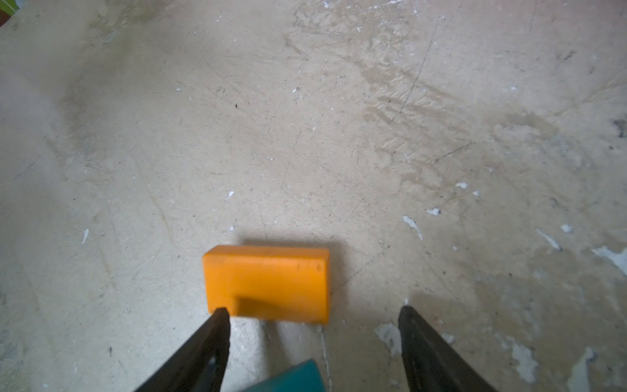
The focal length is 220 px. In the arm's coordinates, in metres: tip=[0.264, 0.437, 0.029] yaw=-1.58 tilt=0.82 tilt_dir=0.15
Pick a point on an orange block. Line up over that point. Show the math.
Orange block: pixel (267, 283)
Where the gripper would land: (310, 320)
Error right in the image ≈ -0.018 m
Error up in the image ≈ 0.014 m
Image right, in the arm's axes = (cos(yaw), sin(yaw)) = (cos(-1.58), sin(-1.58)) = (-0.009, -1.000)
Image up, in the arm's axes = (-sin(yaw), cos(yaw)) = (1.000, -0.009)
Move = error right × image right + error up × image up = -0.018 × (-0.009, -1.000) + 0.014 × (1.000, -0.009) = (0.014, 0.018) m
New position = tip + move = (0.264, 0.437) + (0.014, 0.018) = (0.278, 0.455) m
Length of the move = √(0.014² + 0.018²) = 0.023 m
Already lined up (within 0.02 m)? 0.023 ≥ 0.02, so no
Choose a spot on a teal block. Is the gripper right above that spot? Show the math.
Teal block: pixel (289, 377)
Where the gripper would land: (310, 320)
Error right in the image ≈ -0.011 m
Error up in the image ≈ -0.022 m
Image right, in the arm's axes = (cos(yaw), sin(yaw)) = (cos(-1.58), sin(-1.58)) = (-0.009, -1.000)
Image up, in the arm's axes = (-sin(yaw), cos(yaw)) = (1.000, -0.009)
Move = error right × image right + error up × image up = -0.011 × (-0.009, -1.000) + (-0.022) × (1.000, -0.009) = (-0.022, 0.011) m
New position = tip + move = (0.264, 0.437) + (-0.022, 0.011) = (0.242, 0.448) m
Length of the move = √((-0.022)² + 0.011²) = 0.025 m
Lined up (within 0.02 m)? 0.025 ≥ 0.02, so no
